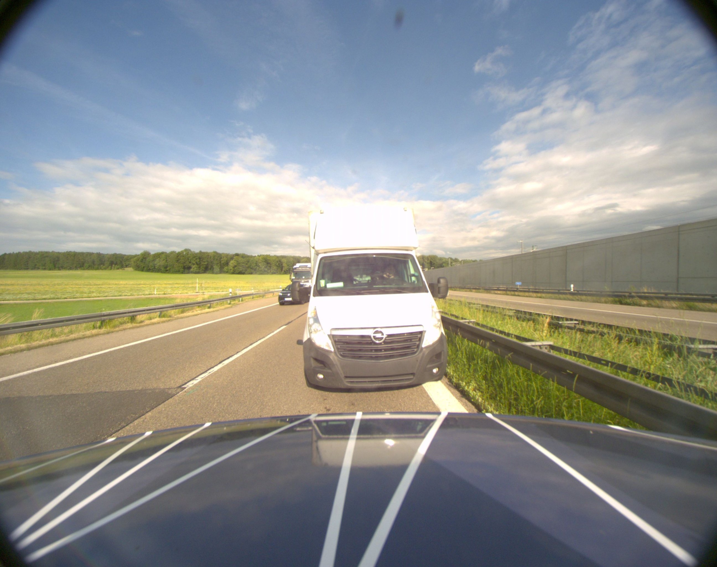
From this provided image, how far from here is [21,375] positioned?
530 cm

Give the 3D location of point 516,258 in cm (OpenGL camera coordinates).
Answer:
(2396, 424, -3858)

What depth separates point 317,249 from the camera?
4.30 m

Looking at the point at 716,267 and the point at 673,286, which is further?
the point at 673,286

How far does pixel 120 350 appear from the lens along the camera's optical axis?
23.8 feet

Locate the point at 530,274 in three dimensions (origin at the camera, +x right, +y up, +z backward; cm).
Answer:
(2406, 164, -3560)

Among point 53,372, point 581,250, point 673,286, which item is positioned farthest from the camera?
point 581,250

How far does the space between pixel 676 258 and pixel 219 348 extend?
31.1 meters

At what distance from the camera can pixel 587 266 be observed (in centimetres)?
2677

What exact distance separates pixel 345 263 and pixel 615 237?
31.6 m

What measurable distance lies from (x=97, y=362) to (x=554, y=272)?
39.8m

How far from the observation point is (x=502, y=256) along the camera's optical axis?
42.1 m

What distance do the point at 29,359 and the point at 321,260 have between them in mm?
8532

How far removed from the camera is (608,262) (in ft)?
80.6

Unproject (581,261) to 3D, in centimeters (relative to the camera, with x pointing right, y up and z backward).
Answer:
(2421, 268, -2749)

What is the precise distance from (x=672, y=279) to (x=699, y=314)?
1064cm

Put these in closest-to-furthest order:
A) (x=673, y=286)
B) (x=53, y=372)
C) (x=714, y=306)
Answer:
(x=53, y=372) < (x=714, y=306) < (x=673, y=286)

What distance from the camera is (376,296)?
334 centimetres

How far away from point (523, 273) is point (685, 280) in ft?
59.7

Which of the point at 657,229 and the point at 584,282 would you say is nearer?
the point at 657,229

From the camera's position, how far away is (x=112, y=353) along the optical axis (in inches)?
273

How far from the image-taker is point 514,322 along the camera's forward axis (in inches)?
251

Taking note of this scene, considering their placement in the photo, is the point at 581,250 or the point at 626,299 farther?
the point at 581,250
